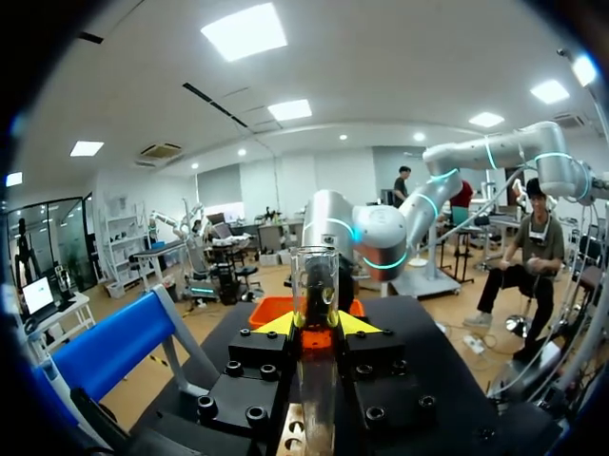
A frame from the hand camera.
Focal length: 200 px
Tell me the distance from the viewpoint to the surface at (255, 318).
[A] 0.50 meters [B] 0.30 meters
[A]
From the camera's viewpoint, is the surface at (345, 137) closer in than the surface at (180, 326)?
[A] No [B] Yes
[A]
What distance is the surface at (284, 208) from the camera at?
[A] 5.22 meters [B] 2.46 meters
[A]
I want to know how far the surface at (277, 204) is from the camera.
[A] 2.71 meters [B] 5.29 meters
[B]
